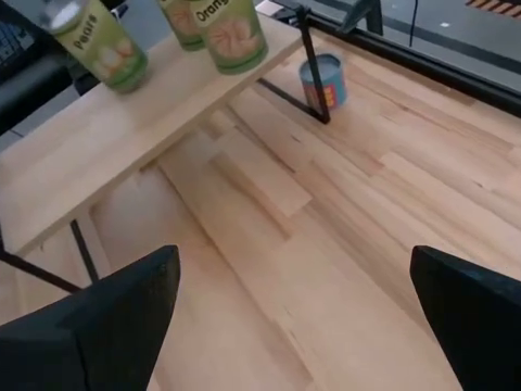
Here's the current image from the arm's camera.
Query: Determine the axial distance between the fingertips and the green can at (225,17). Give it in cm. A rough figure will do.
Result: 29
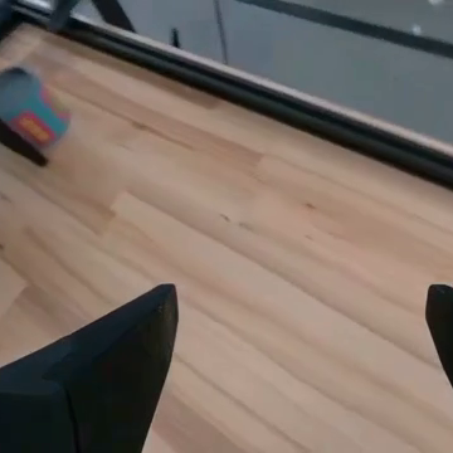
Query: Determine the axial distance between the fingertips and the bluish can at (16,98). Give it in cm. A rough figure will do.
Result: 32
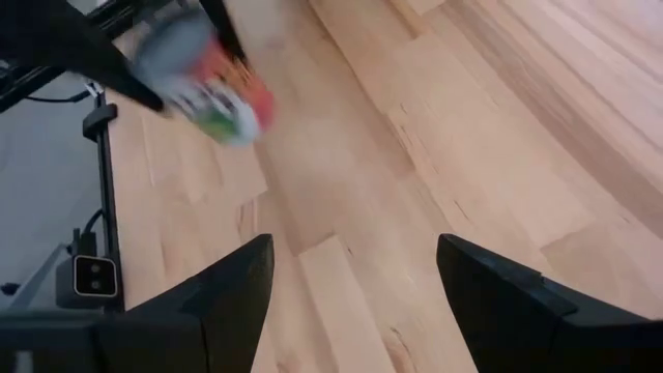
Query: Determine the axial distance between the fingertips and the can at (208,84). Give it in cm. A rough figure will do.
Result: 12
